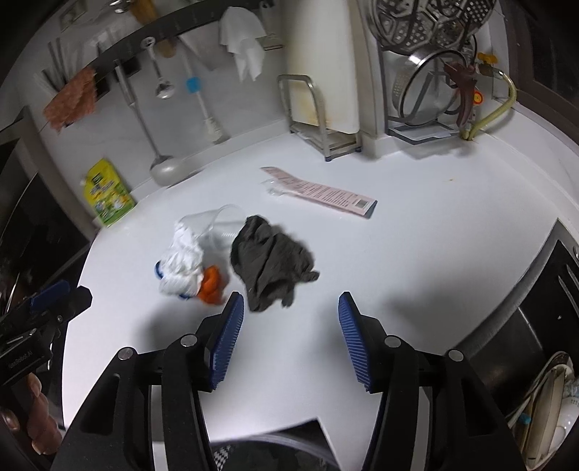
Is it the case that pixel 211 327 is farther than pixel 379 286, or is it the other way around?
pixel 379 286

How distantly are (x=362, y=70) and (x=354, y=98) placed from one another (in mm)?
87

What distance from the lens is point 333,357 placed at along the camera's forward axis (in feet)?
0.601

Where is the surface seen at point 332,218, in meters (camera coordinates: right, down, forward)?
(0.057, -0.039, 0.298)

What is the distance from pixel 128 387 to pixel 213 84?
570 millimetres

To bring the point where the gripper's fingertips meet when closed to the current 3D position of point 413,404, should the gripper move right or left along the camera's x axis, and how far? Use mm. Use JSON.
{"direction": "right", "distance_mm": 34}

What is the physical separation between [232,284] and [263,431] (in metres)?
0.173

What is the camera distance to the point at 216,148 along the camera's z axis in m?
0.514

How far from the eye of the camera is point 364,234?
0.267 m

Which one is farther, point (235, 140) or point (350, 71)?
point (235, 140)

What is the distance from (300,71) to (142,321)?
1.656ft

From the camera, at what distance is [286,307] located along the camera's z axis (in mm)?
228

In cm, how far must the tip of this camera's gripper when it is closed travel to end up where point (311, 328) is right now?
9.1

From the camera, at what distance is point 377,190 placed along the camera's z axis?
1.036ft

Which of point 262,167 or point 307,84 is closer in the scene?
point 307,84

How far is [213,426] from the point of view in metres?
0.154

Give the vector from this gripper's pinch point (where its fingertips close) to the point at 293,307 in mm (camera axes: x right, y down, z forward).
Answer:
(2, 26, 97)

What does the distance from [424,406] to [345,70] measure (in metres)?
0.397

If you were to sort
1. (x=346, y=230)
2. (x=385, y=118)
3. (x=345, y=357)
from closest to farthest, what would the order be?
1. (x=345, y=357)
2. (x=346, y=230)
3. (x=385, y=118)

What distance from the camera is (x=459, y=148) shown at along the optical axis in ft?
1.174

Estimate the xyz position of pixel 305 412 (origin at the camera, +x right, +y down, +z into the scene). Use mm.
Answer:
(13, 143, 154)

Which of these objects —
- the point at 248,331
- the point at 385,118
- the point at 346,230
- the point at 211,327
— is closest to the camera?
the point at 211,327

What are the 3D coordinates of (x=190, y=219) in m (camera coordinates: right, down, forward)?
(-0.137, -0.038, 0.279)

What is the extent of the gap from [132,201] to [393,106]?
668mm

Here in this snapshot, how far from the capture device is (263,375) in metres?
0.185

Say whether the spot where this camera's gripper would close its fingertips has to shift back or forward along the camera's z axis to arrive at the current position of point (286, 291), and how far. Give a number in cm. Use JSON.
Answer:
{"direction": "forward", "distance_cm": 9.8}

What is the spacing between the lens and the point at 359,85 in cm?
29.3
